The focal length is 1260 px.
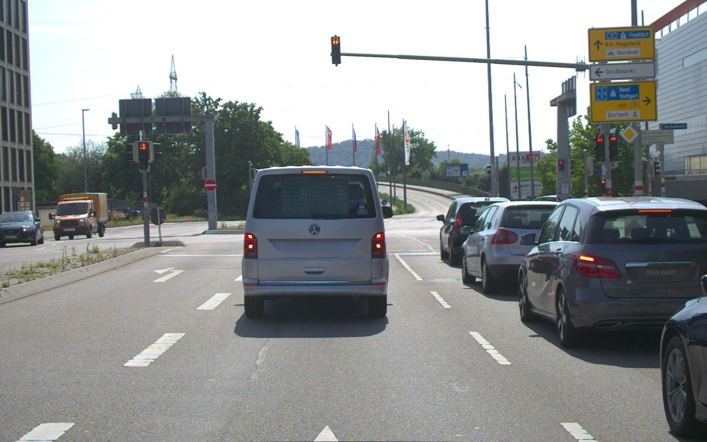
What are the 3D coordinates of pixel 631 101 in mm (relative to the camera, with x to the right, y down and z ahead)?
(8280, -3524, 37666)

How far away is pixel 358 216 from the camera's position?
1567cm

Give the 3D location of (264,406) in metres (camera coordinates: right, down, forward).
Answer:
(-0.66, 1.37, 9.38)

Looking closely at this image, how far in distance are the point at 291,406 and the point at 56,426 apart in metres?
1.77

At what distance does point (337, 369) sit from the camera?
11535mm

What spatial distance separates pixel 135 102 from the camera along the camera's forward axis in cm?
6417

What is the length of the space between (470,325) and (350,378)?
4.73 meters

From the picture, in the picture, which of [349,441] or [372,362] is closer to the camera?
[349,441]

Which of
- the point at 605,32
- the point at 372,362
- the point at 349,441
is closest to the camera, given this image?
the point at 349,441

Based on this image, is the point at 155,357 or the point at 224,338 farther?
the point at 224,338

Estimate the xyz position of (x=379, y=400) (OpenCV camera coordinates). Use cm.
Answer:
(20, 138, 976)

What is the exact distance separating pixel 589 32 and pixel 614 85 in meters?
1.77

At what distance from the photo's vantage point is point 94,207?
7017 cm

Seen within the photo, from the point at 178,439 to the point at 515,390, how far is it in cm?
322

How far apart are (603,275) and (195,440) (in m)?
5.75

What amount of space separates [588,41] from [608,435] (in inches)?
1211

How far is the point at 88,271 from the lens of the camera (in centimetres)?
2473

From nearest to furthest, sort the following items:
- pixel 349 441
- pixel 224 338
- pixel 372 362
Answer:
1. pixel 349 441
2. pixel 372 362
3. pixel 224 338

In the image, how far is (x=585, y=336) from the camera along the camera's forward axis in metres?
12.9

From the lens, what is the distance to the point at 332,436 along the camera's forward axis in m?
8.21

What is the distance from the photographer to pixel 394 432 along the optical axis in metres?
8.24

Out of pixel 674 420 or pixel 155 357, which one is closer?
pixel 674 420

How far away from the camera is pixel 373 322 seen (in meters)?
16.0
